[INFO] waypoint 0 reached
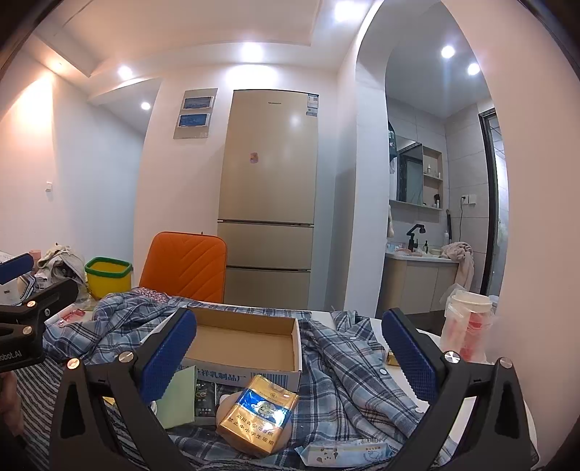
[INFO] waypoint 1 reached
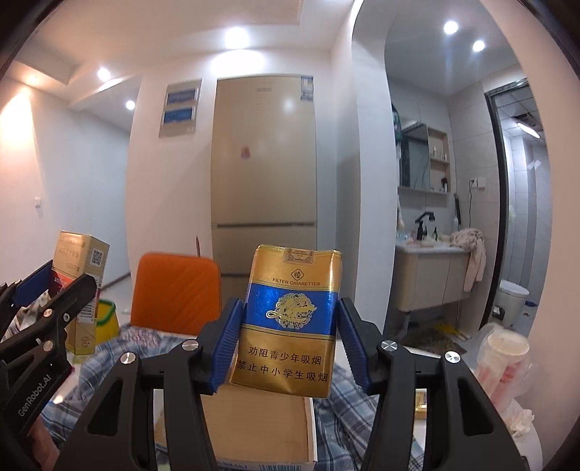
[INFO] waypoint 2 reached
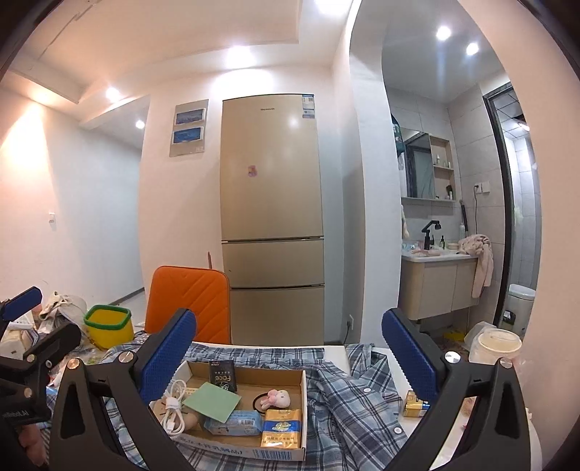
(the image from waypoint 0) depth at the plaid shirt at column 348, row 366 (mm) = 278
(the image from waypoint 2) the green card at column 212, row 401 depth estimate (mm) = 271
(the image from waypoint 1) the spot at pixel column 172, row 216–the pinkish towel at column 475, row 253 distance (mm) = 2256
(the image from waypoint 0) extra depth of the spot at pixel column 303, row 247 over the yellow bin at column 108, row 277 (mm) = 781
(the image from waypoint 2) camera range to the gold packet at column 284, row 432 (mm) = 230
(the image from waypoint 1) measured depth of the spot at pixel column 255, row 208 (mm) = 1032
